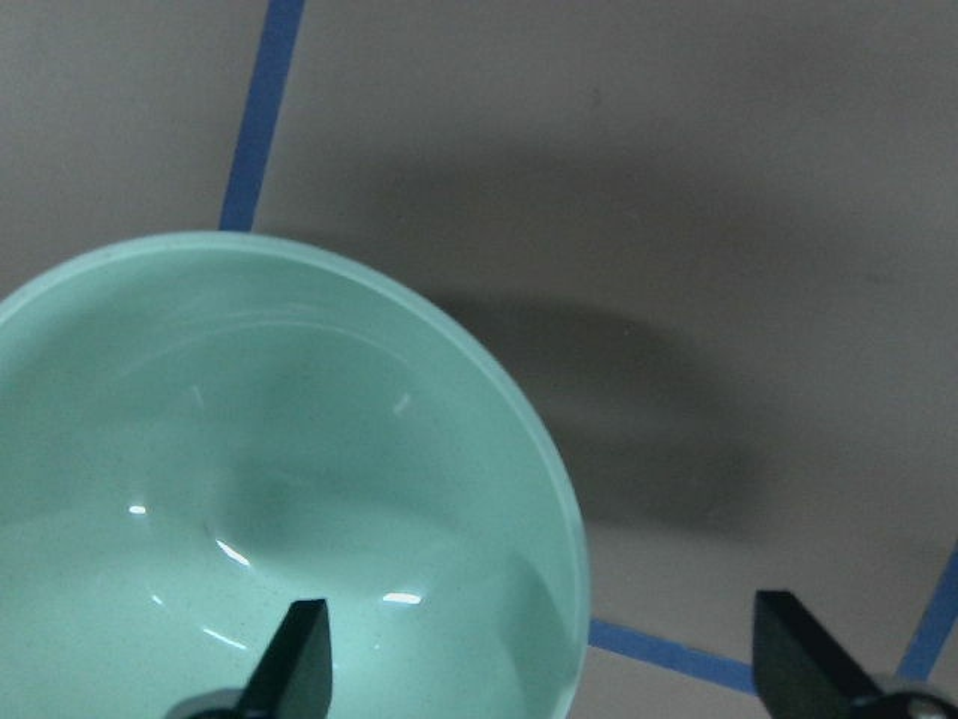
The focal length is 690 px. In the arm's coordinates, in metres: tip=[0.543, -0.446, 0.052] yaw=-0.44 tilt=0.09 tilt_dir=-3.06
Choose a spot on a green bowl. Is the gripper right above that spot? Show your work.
Green bowl: pixel (247, 427)
Going straight down, the gripper lands at: (537, 591)
Error right in the picture ≈ -0.081 m
Error up in the picture ≈ 0.035 m
Picture right, in the arm's axes = (cos(yaw), sin(yaw)) = (cos(-0.44), sin(-0.44)) = (0.905, -0.426)
Picture up, in the arm's axes = (-sin(yaw), cos(yaw)) = (0.426, 0.905)
Move = error right × picture right + error up × picture up = -0.081 × (0.905, -0.426) + 0.035 × (0.426, 0.905) = (-0.058, 0.066) m
Goal = tip + move = (0.543, -0.446) + (-0.058, 0.066) = (0.485, -0.380) m
Length of the move = √((-0.058)² + 0.066²) = 0.088 m
Lined up (within 0.02 m)? 0.088 ≥ 0.02, so no
